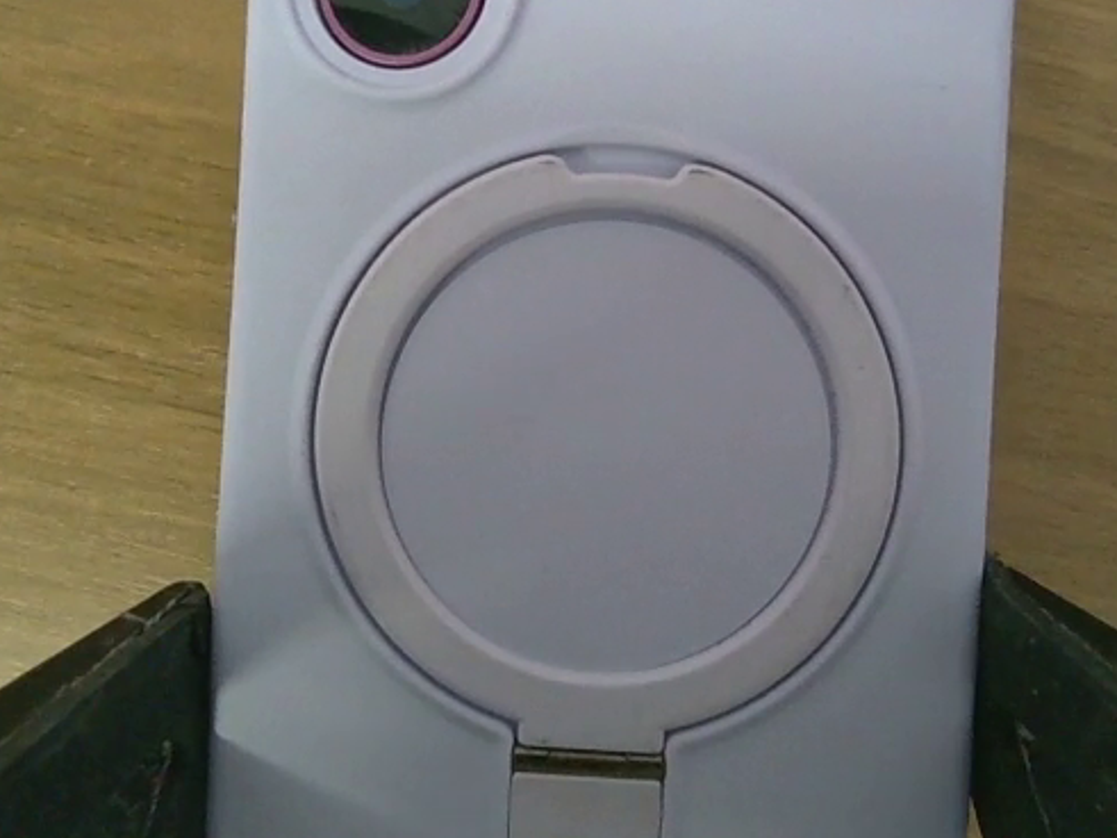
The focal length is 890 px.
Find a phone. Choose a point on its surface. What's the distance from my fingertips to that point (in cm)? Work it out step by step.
Where the fingertips would meet: pixel (592, 626), depth ≈ 9.6 cm
Phone: pixel (626, 121), depth ≈ 8.3 cm
Forward = object depth - fingertip depth = 8.3 - 9.6 = -1.3 cm
Right of the fingertips ≈ 0.3 cm
Down from the fingertips ≈ -5.1 cm
Total distance = √(forward² + right² + down²) = √((-1.3)² + 0.3² + (-5.1)²) = 5.3 cm
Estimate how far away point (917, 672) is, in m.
0.083
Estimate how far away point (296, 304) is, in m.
0.083
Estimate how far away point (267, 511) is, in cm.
8.3
